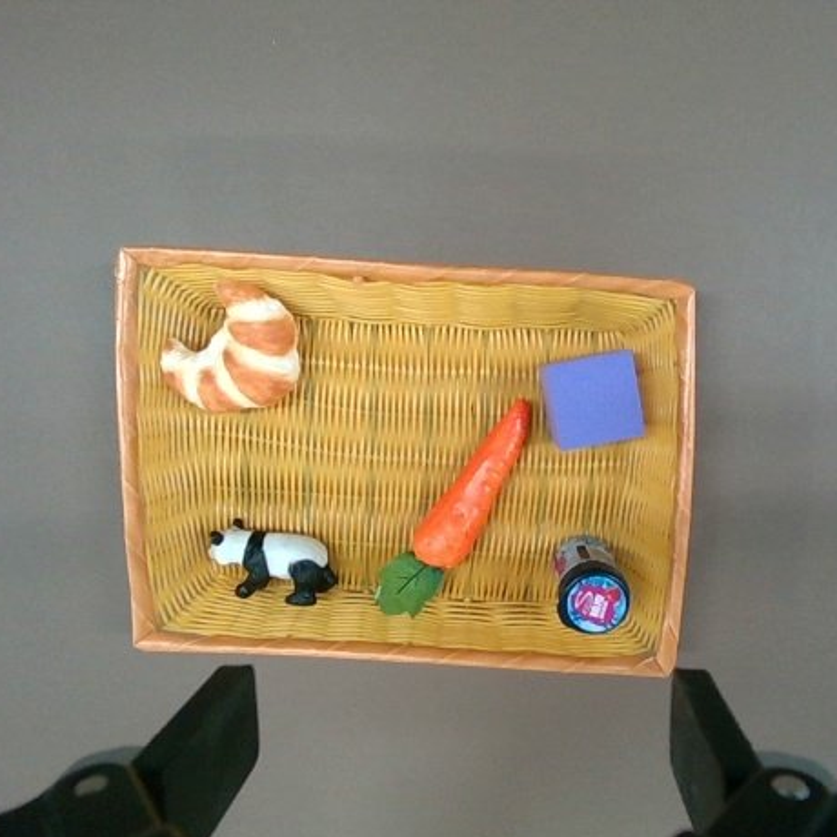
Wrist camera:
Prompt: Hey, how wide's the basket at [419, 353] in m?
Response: 0.277m.

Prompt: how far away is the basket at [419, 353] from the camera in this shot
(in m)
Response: 0.542m.

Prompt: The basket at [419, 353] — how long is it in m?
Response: 0.398m.

